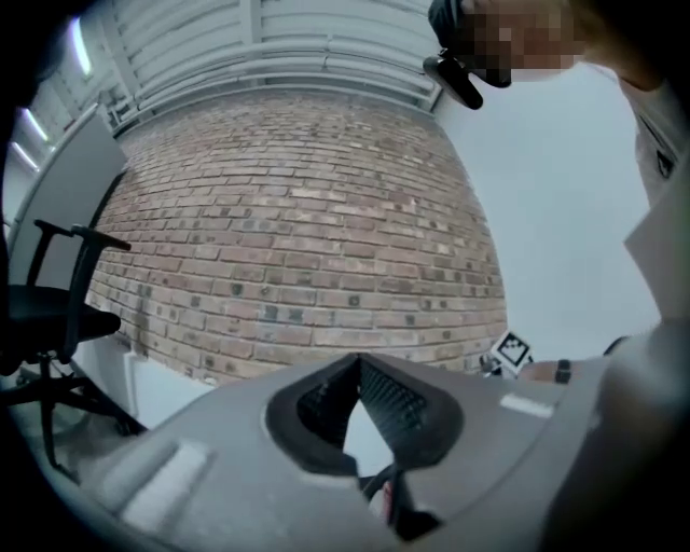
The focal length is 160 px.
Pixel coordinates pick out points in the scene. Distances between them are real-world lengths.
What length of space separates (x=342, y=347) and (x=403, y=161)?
923 millimetres

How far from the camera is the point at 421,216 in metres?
0.640

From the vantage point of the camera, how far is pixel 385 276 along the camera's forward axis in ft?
1.751

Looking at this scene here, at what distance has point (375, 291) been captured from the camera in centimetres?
51.4

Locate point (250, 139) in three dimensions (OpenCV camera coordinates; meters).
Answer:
(-0.514, -0.706, 0.624)

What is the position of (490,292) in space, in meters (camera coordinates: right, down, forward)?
(0.641, 0.084, 0.601)

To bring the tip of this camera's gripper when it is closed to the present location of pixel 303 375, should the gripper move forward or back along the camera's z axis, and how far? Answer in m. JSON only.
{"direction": "back", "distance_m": 0.036}

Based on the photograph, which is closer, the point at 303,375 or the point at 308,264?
the point at 303,375

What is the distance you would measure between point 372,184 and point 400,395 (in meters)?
0.732

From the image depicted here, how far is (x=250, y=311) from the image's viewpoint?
43.0 cm

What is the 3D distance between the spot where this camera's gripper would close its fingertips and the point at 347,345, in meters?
0.376

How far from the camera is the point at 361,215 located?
58.7cm

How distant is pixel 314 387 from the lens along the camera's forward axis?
0.209 feet

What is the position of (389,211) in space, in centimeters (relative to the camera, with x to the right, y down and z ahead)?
(16.2, -25.0, 61.5)

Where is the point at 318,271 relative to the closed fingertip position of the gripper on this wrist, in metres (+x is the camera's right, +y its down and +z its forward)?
(-0.103, -0.064, 0.390)

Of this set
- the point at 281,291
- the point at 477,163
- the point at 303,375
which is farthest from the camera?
the point at 477,163

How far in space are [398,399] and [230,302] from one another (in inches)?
20.65

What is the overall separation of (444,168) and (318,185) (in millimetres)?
790

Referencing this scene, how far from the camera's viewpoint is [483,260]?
0.645 m

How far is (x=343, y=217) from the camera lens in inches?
22.47

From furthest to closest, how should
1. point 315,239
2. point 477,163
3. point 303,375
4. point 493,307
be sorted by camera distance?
point 477,163 > point 493,307 > point 315,239 > point 303,375

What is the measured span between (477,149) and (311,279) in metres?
1.305

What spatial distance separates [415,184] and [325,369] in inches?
33.53

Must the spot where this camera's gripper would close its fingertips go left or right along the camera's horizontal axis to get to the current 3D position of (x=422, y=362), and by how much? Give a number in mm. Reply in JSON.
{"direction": "right", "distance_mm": 232}

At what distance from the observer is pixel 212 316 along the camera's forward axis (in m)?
0.401

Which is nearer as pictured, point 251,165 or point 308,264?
point 308,264

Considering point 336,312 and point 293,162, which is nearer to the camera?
point 336,312
